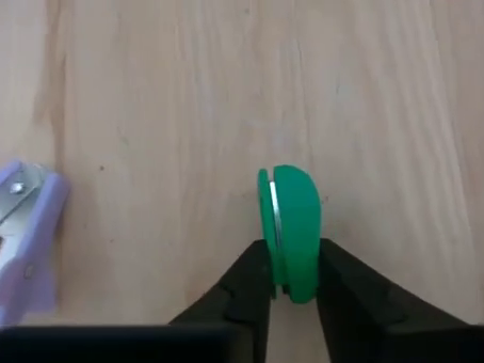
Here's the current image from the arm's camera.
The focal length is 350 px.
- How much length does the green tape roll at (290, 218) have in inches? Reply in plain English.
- Roughly 1.5 in.
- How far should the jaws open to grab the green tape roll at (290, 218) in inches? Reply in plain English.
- Looks like 0.6 in.
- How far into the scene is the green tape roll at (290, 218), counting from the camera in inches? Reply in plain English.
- About 3.7 in from the camera.
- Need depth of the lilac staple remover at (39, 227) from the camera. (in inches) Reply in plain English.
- Depth: 4.6 in.
